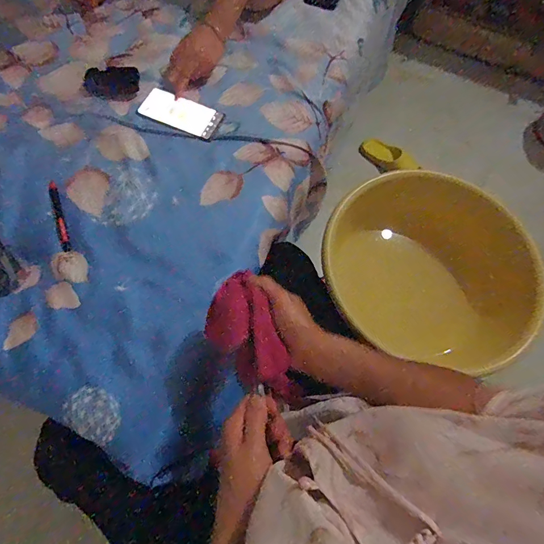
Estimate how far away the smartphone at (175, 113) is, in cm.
74.0
